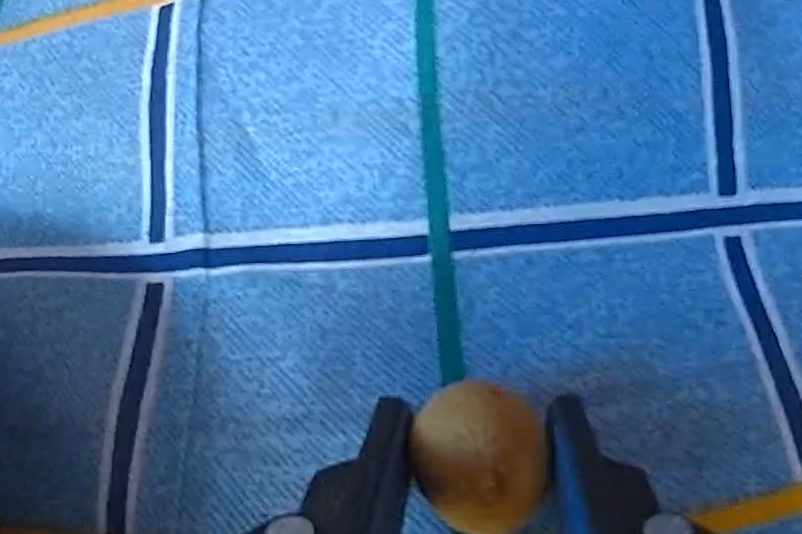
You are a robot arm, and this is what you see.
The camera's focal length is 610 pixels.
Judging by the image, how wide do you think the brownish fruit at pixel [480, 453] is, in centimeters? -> 2.8
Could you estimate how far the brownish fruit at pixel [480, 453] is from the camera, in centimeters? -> 10.3
